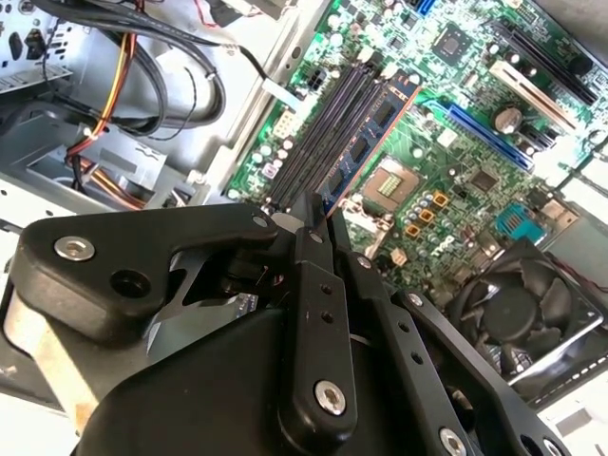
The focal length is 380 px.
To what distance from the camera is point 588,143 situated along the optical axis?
307mm

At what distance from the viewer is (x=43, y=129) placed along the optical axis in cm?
24.9

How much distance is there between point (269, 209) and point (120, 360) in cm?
26.3

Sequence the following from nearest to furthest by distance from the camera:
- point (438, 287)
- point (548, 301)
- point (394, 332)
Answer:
point (394, 332), point (548, 301), point (438, 287)

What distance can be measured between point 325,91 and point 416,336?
23.2 centimetres

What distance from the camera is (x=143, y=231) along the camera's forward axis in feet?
0.269

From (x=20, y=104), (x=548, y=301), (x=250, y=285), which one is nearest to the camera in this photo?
(x=250, y=285)

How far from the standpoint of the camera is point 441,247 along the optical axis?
1.179 ft

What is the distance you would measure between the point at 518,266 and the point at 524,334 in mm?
56

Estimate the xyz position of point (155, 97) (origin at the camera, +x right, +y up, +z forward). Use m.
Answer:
(-0.117, 0.103, 0.296)

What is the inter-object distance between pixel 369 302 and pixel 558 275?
0.723 feet

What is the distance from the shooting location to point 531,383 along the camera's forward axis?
245 millimetres

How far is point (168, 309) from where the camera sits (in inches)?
3.57

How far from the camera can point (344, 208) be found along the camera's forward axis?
328 mm

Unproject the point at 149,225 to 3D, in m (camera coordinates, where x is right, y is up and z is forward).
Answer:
(-0.035, 0.000, 0.084)

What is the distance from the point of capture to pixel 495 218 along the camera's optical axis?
344mm

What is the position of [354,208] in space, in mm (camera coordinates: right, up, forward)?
(45, 17, 332)

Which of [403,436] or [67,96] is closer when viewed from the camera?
[403,436]

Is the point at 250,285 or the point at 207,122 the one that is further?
the point at 207,122

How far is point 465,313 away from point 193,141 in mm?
271

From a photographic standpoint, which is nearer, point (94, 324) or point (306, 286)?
point (94, 324)

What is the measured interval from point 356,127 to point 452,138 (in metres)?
0.080

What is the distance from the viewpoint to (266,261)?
10.8cm
